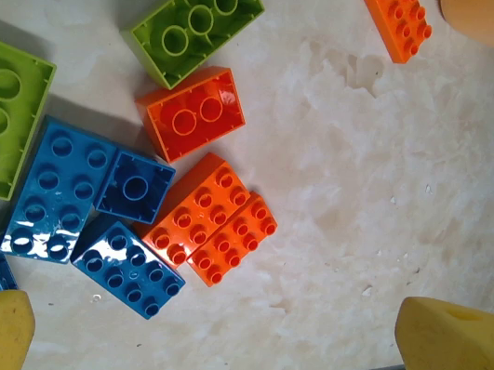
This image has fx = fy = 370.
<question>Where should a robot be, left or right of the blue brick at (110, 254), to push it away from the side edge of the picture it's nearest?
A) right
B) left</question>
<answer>B</answer>
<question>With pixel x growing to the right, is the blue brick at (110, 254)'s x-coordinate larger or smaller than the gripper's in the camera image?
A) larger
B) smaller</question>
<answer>B</answer>
